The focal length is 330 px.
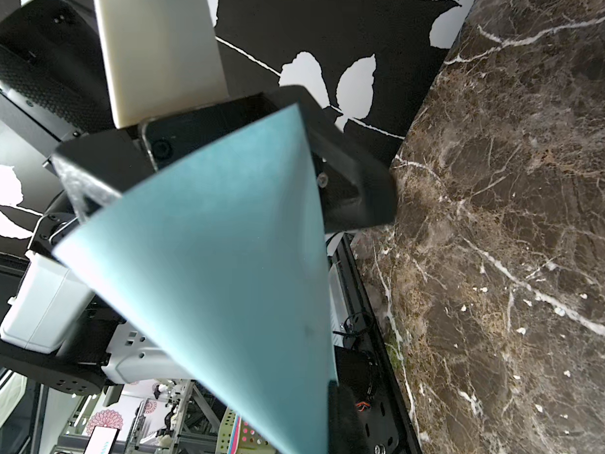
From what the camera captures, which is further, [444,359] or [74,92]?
[444,359]

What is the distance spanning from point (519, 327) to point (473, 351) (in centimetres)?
5.3

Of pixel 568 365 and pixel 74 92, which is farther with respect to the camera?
pixel 568 365

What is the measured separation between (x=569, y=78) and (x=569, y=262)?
16.7 cm

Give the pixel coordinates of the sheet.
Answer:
[222,264]

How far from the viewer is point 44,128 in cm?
16.9

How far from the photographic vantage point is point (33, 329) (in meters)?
0.29

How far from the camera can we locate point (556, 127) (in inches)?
11.45

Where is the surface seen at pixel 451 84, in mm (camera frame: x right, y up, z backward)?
(226, 201, -477)

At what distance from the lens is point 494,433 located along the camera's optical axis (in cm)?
27.5

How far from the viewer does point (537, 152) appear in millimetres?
303

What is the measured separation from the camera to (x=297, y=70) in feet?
1.86

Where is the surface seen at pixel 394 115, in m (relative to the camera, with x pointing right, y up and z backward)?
(0.176, 0.198, -0.608)

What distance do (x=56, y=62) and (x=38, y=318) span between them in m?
0.20

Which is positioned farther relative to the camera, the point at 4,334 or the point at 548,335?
the point at 4,334

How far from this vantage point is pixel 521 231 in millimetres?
299

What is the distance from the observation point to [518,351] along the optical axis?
0.27 metres

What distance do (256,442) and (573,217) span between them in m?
0.30
